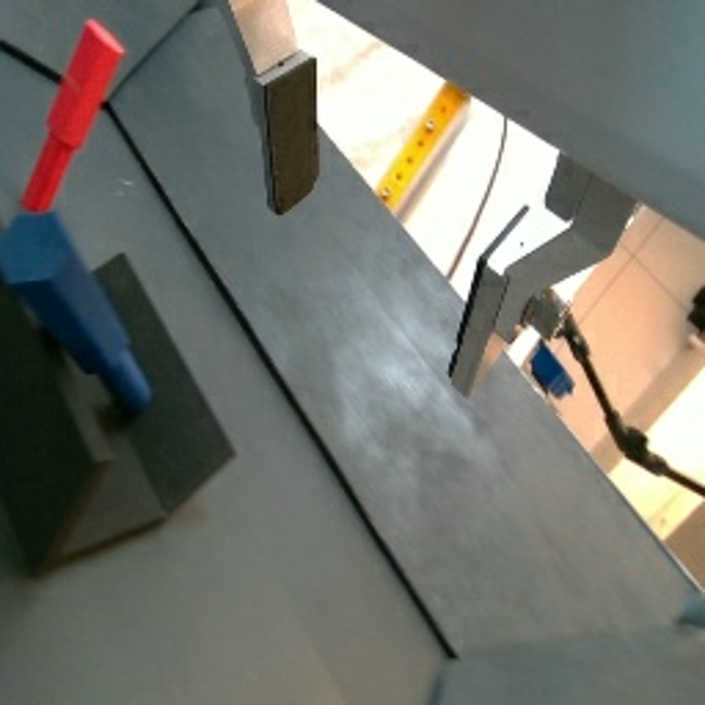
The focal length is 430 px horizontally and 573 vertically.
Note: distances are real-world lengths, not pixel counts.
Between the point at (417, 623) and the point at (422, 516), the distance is 0.063 metres.
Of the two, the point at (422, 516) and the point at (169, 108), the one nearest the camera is the point at (422, 516).
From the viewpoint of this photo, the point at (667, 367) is 4.279 metres away.
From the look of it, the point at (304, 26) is 0.599 metres from the camera.
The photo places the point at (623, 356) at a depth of 4.455 metres.
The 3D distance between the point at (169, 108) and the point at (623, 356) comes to 5.042 metres.
